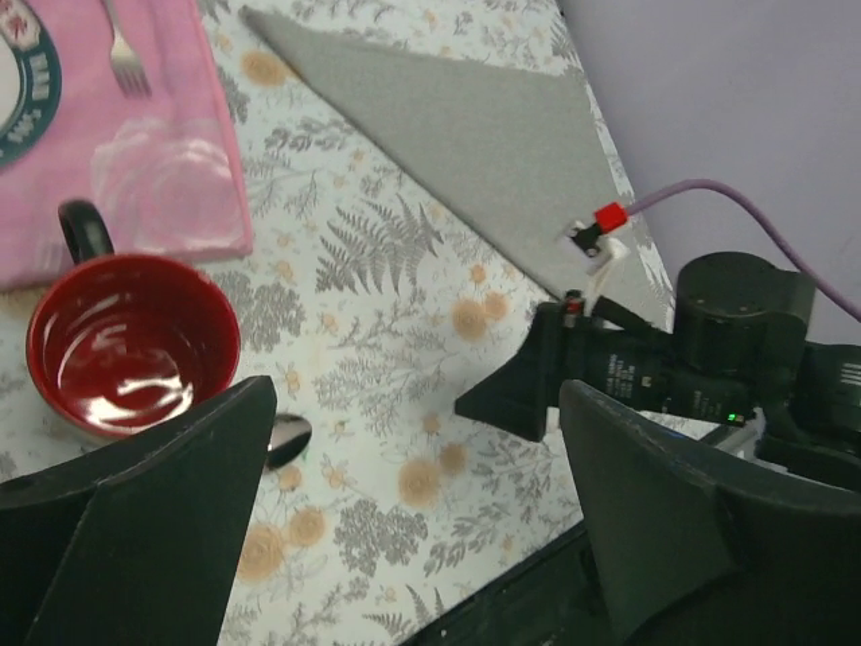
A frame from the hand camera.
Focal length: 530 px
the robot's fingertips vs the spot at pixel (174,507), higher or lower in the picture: higher
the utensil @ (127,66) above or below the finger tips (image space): above
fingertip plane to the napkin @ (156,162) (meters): 0.283
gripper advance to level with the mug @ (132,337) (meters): 0.145
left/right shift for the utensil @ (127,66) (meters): left 0.240
